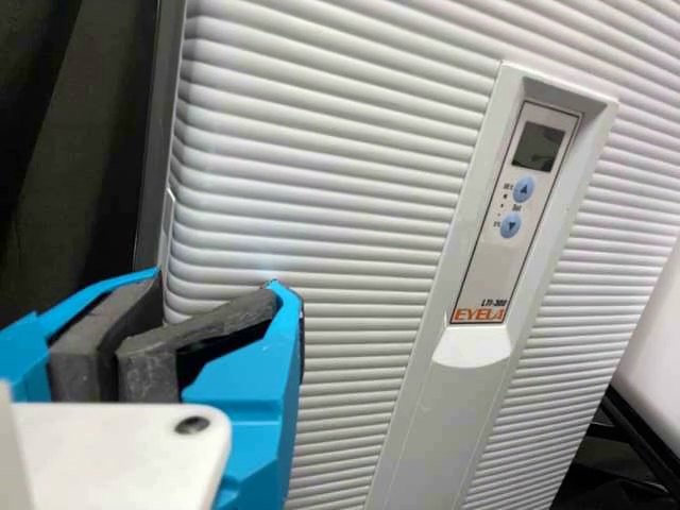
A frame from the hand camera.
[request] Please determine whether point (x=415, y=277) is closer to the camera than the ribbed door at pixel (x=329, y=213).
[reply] no
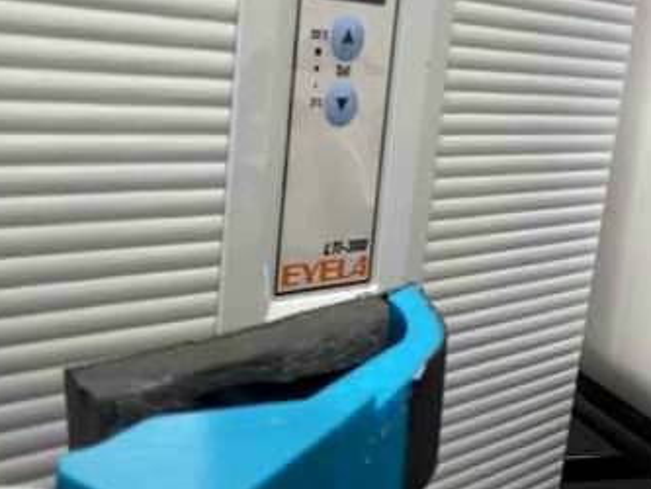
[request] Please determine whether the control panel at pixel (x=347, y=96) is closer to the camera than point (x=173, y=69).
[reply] no
